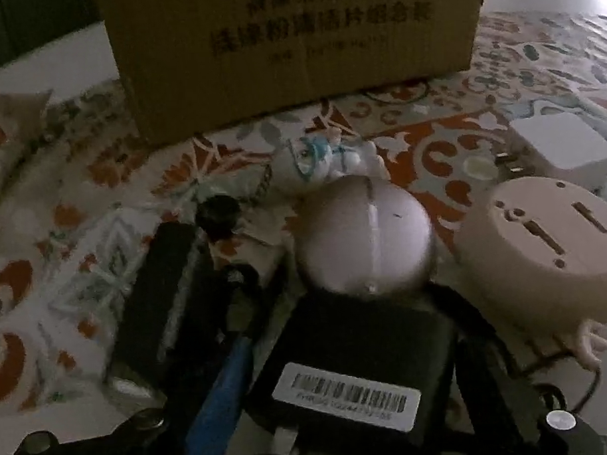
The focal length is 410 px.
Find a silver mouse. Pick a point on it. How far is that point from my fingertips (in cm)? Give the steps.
Where the fingertips would meet: at (353, 344), depth ≈ 13.1 cm
Silver mouse: at (366, 238), depth ≈ 13.6 cm
Forward = object depth - fingertip depth = 13.6 - 13.1 = 0.5 cm
Right of the fingertips ≈ 0.4 cm
Down from the fingertips ≈ -3.4 cm
Straight-line distance = √(forward² + right² + down²) = √(0.5² + 0.4² + (-3.4)²) = 3.5 cm
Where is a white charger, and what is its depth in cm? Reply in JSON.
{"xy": [565, 145], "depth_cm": 18.3}
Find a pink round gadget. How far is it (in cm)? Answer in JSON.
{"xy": [548, 255], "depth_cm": 12.0}
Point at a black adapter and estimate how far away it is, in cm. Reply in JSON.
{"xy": [359, 371], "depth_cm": 10.2}
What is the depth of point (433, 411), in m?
0.095
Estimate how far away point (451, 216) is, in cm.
18.2
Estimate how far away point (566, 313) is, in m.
0.114
